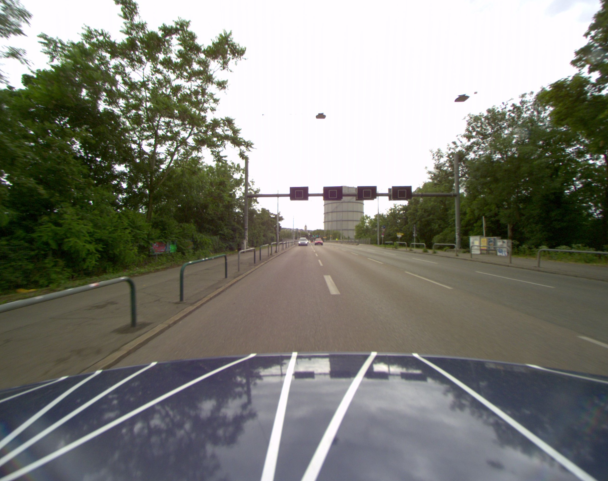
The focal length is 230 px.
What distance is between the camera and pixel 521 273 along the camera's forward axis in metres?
11.4

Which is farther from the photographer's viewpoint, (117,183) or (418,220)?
(418,220)

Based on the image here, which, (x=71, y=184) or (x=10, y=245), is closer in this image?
(x=10, y=245)

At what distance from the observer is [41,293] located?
22.0 ft

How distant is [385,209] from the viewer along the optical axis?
51.1 meters

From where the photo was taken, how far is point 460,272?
11050 mm

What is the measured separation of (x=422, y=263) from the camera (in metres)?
14.5

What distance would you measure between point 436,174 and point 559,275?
1817 cm

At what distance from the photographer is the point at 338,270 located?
11.2m

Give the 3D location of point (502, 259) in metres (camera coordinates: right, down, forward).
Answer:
(12.84, 1.24, 15.74)

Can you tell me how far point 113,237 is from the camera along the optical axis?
8635 mm

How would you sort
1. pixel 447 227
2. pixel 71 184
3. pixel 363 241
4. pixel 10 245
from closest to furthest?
pixel 10 245 < pixel 71 184 < pixel 447 227 < pixel 363 241

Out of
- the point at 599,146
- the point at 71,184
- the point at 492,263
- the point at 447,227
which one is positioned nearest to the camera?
the point at 71,184

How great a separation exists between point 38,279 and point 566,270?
2048 cm

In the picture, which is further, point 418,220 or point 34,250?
point 418,220

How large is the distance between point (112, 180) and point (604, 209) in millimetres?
41439

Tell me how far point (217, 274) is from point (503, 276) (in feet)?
39.3

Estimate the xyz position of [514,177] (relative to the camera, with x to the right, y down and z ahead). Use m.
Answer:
(16.12, -4.82, 18.53)

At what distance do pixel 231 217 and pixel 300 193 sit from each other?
7199 mm

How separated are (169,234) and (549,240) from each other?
35609 mm

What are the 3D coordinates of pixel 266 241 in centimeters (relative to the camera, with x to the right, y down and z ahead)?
(-621, 11, 3841)

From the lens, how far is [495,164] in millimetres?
17893

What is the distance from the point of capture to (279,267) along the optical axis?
40.0 ft
